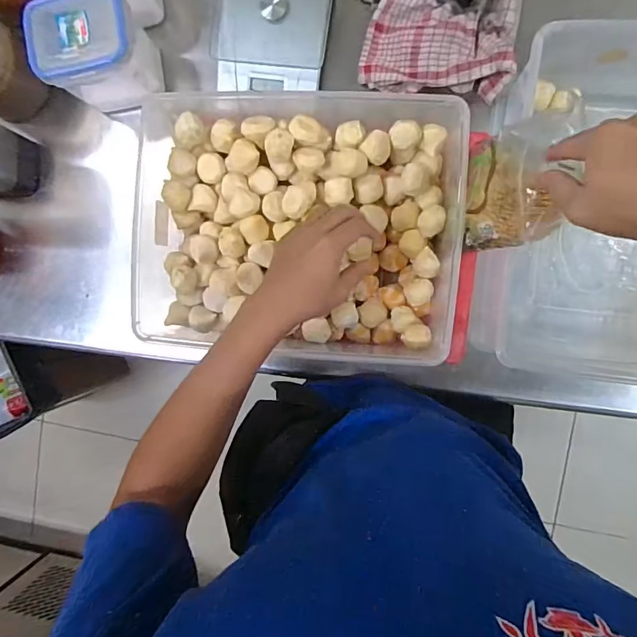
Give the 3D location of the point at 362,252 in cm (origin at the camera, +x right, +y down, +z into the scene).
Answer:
(5.4, -8.1, 53.7)

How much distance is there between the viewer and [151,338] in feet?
1.67

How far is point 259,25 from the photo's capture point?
0.56 m

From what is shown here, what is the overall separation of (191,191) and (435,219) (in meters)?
0.29

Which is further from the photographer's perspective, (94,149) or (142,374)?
(142,374)

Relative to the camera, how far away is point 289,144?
19.27 inches

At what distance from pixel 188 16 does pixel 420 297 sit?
556mm

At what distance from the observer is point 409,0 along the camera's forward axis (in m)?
0.54

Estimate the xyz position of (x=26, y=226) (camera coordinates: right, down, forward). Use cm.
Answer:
(-45.4, -14.3, 67.2)

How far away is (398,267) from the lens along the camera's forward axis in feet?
1.83

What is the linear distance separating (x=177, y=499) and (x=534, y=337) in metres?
0.46

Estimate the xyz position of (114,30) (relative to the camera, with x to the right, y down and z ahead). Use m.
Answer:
(-0.240, -0.340, 0.510)

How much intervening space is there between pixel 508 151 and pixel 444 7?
0.28m

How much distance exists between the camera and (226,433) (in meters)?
0.45

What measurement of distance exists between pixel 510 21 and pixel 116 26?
474 mm

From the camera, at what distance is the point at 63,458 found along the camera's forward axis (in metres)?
1.64

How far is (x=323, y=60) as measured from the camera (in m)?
0.56

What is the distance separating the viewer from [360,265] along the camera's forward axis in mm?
433

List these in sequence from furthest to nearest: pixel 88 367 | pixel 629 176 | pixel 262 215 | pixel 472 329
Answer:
pixel 88 367, pixel 472 329, pixel 262 215, pixel 629 176

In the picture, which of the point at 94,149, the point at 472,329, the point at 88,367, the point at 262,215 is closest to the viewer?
the point at 262,215

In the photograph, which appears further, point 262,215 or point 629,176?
point 262,215

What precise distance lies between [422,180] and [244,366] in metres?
0.29

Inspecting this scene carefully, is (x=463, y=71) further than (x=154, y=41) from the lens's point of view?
No
